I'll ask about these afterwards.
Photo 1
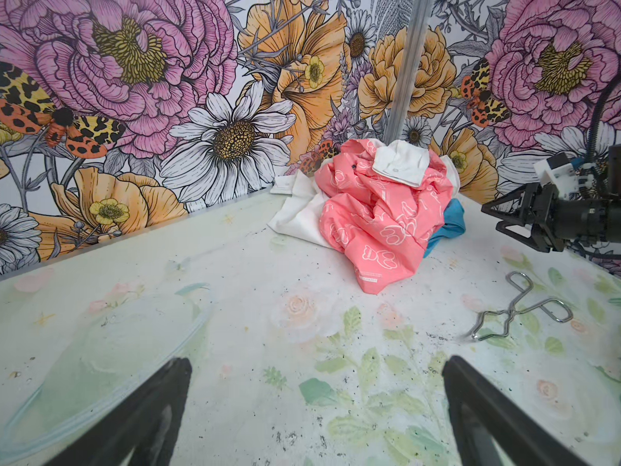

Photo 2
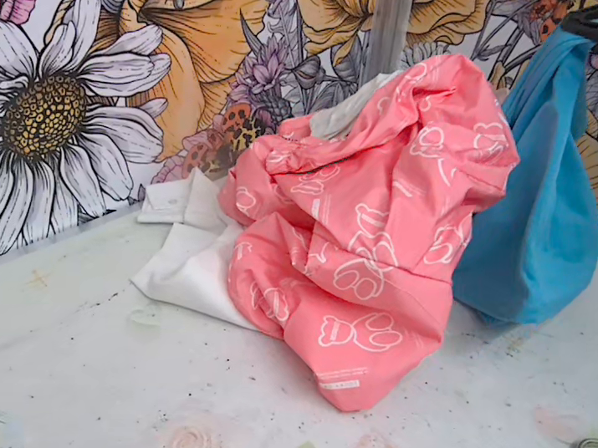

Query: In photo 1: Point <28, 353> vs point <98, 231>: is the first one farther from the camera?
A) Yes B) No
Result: B
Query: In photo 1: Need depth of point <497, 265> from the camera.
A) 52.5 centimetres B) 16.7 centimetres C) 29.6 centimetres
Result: A
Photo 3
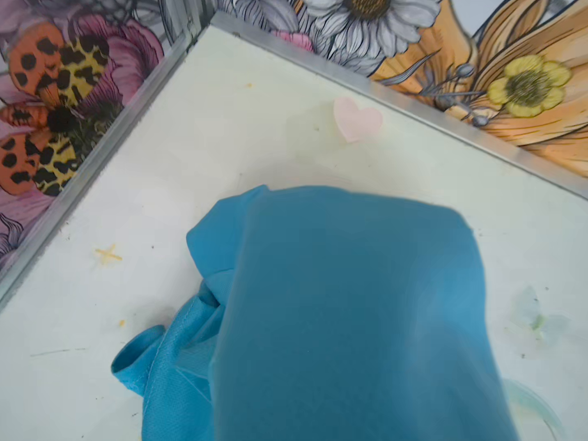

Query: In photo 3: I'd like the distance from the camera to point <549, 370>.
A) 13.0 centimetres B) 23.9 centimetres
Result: B
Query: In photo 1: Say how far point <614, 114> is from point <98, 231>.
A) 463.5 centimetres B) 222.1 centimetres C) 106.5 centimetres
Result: C
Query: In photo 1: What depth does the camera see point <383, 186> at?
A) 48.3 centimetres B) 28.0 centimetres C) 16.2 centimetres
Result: A
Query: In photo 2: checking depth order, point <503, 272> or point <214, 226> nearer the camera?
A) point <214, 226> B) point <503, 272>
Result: B
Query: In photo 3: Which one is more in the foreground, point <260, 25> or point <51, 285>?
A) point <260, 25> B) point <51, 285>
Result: B
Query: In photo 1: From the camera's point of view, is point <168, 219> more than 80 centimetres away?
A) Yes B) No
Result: B
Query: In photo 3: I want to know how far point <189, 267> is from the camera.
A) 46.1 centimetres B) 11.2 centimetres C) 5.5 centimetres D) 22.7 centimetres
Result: D
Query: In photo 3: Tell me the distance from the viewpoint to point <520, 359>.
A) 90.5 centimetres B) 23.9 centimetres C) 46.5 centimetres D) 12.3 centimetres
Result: B
